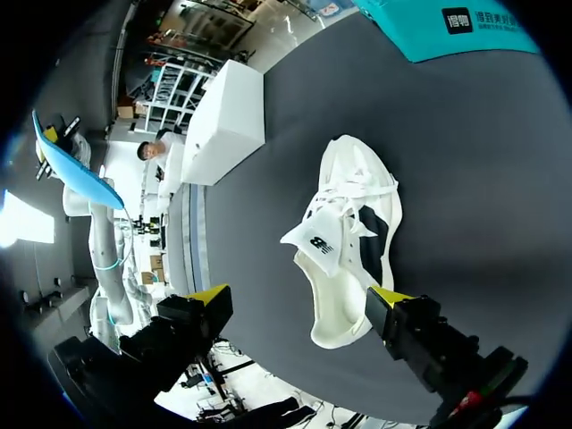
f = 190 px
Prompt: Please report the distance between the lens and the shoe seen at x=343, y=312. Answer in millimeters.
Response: 220 millimetres

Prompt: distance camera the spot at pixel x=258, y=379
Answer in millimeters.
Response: 1947 millimetres

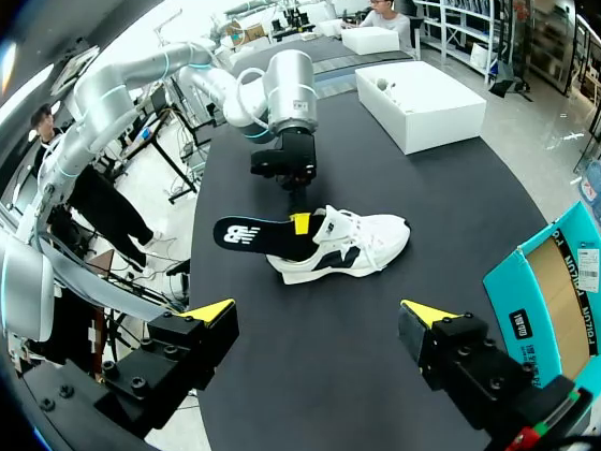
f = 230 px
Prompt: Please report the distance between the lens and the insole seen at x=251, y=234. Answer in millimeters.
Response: 384 millimetres

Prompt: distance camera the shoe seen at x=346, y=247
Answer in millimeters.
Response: 401 millimetres

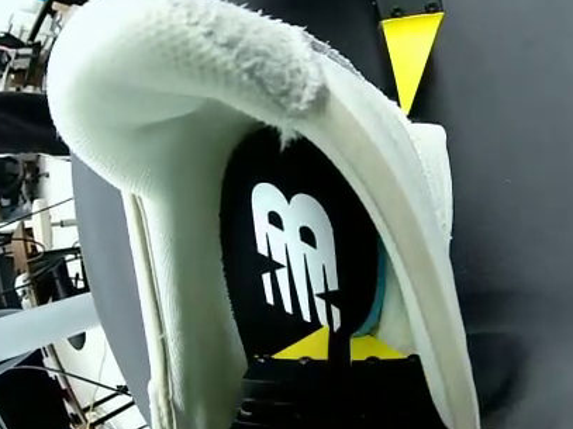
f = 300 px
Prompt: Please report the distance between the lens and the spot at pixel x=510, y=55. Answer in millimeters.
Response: 87 millimetres

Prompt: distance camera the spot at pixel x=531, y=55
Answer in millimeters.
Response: 82 millimetres

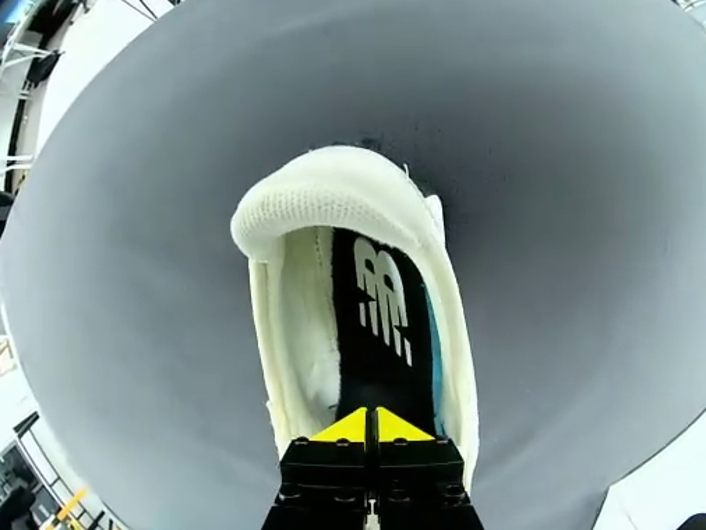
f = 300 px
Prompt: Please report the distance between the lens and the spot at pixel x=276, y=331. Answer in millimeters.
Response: 106 millimetres

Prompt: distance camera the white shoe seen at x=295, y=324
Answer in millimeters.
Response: 115 millimetres

